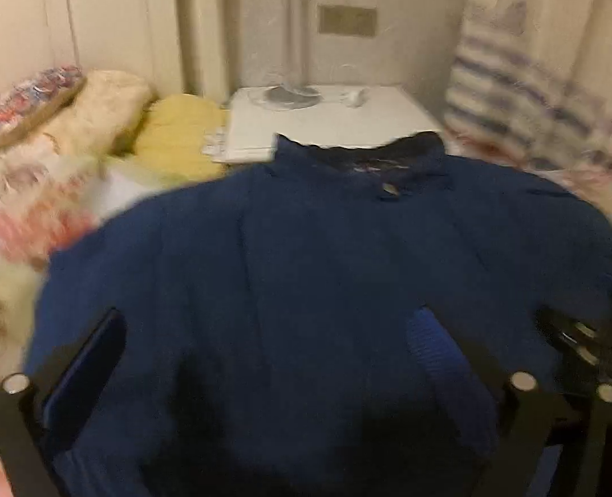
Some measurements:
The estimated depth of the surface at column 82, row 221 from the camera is 284 mm.
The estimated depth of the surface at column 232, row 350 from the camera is 170 mm.
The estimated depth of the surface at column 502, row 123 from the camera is 740 mm.
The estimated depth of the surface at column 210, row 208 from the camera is 271 mm.
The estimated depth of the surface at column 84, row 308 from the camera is 172 mm.
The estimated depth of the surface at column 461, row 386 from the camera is 86 mm.
